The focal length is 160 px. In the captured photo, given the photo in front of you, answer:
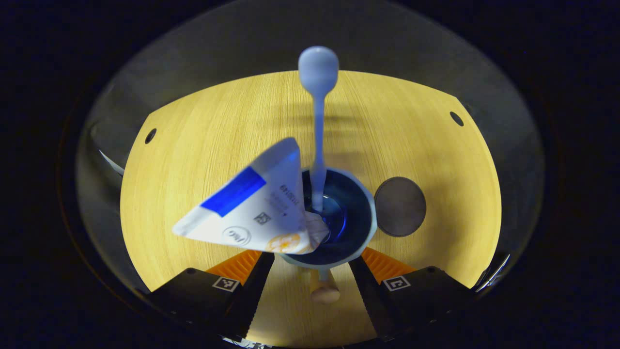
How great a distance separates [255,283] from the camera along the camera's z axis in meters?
0.079

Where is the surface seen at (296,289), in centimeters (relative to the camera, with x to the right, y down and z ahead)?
(-1.8, 18.1, 16.8)

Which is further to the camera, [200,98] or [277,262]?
[200,98]

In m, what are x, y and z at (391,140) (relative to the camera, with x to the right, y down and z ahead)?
(0.142, -0.073, 0.234)

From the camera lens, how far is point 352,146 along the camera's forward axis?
0.228 m

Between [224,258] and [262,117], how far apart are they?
285mm

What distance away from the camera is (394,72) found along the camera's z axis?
0.274 metres

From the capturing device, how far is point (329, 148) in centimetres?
22.8

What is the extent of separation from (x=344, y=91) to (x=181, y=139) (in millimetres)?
366

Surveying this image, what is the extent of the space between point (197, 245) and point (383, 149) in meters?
0.357

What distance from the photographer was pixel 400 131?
243 mm

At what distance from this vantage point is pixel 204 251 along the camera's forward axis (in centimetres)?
18.2

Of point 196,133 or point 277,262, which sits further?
point 196,133

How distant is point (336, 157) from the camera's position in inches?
8.82

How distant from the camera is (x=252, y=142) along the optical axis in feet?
0.800

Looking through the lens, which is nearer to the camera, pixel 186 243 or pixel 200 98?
pixel 186 243

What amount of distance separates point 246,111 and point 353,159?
0.755ft

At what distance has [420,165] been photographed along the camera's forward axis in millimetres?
230

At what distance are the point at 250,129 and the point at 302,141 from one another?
0.101m

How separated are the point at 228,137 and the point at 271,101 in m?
0.122

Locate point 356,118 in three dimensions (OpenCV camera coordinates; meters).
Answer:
(0.082, -0.115, 0.241)
